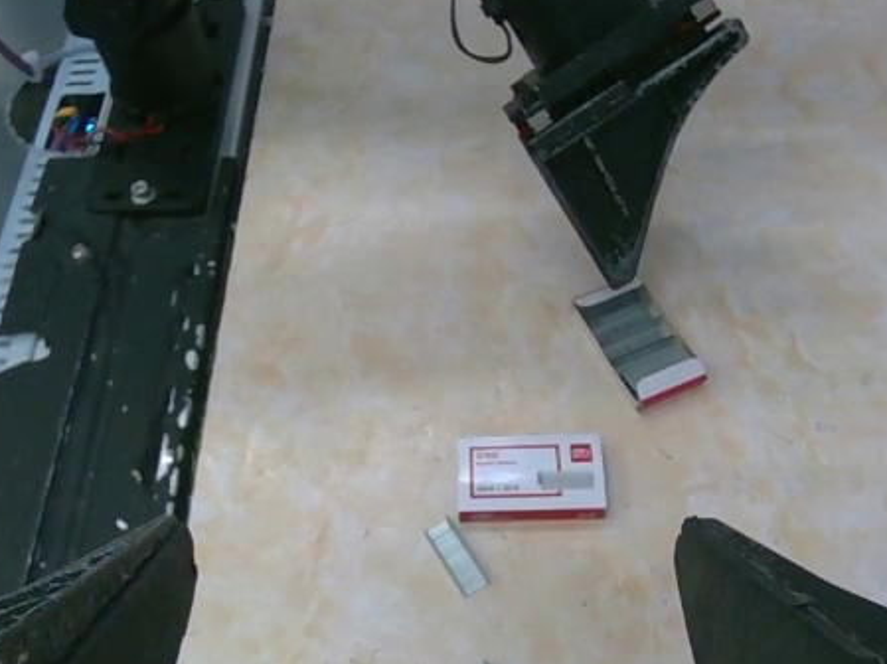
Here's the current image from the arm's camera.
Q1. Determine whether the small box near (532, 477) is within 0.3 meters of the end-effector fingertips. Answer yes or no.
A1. Yes

